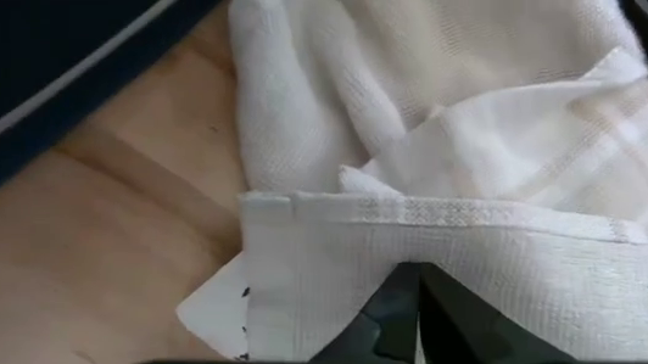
> Compute the distance along the gripper's forward axis from the finger tips to the cloth located at 467,141. Use cm. Leave out the unit.
1.8
> Across and up/down, how far is the cloth located at 467,141 from where the TCP is pointing in cm? Leave out the unit. Positive means right and up.
[+1.5, +3.6]
